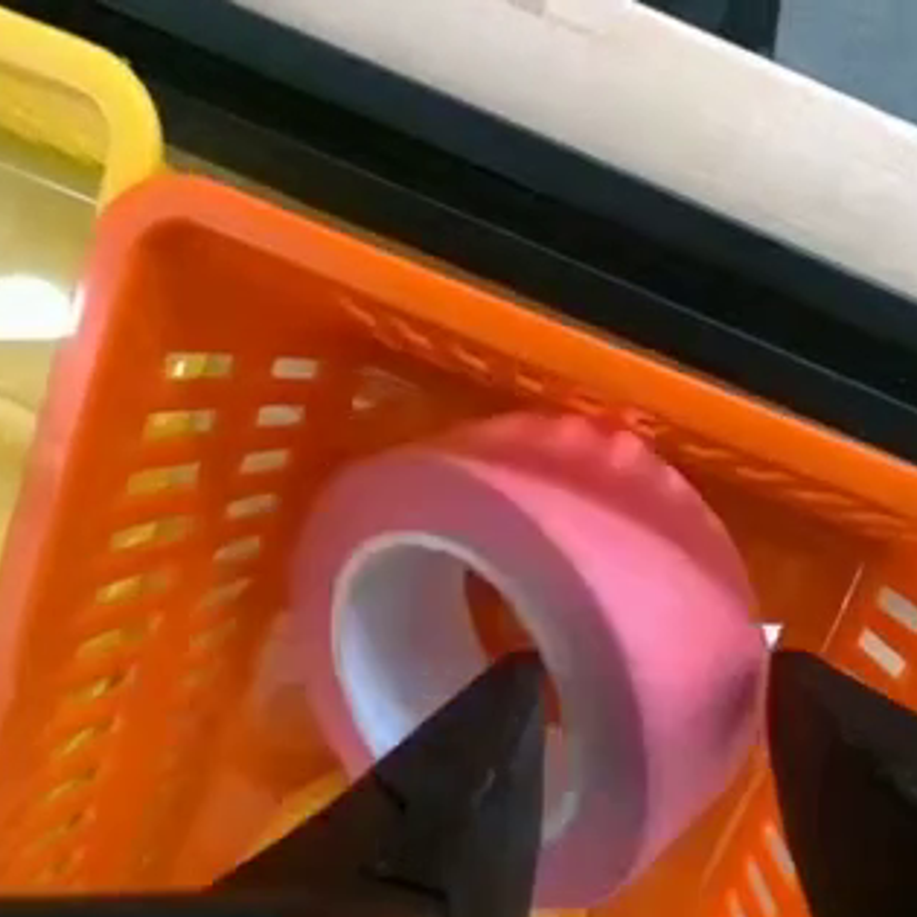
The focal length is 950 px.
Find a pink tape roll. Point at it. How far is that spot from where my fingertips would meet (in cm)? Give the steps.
Where the fingertips would meet: at (672, 686), depth: about 10.9 cm
Pink tape roll: at (548, 647), depth: about 10.8 cm
Forward = object depth - fingertip depth = 10.8 - 10.9 = -0.1 cm
Right of the fingertips: about -1.4 cm
Down from the fingertips: about -0.5 cm
Total distance = sqrt(forward^2 + right^2 + down^2) = sqrt((-0.1)^2 + (-1.4)^2 + (-0.5)^2) = 1.5 cm
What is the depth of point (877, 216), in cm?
13.2
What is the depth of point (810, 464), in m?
0.089
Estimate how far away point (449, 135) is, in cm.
12.2
